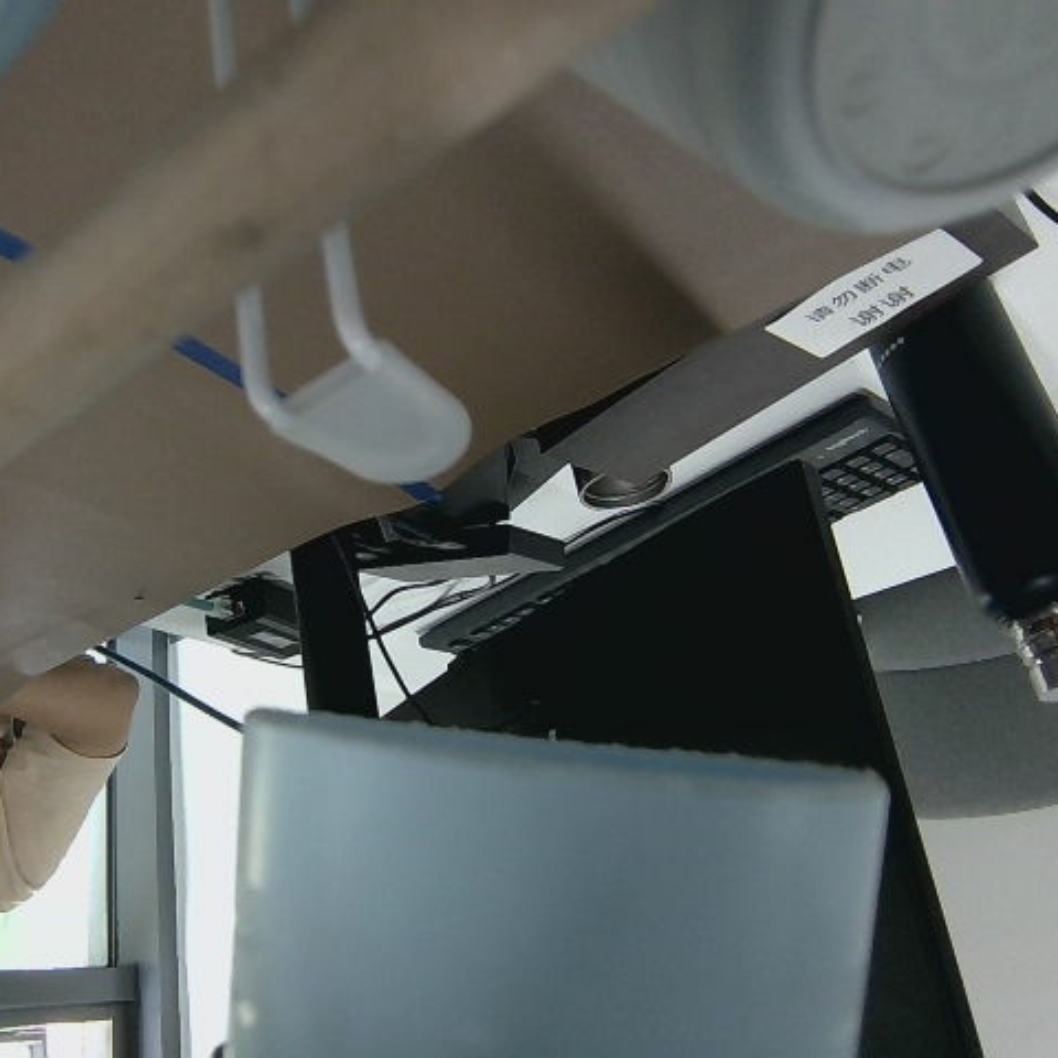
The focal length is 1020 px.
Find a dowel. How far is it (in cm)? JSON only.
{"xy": [201, 245], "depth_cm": 7.8}
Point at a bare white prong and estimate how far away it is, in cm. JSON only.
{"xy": [349, 406], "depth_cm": 12.8}
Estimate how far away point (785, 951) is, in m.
0.093
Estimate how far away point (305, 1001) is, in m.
0.104
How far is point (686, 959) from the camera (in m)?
0.092
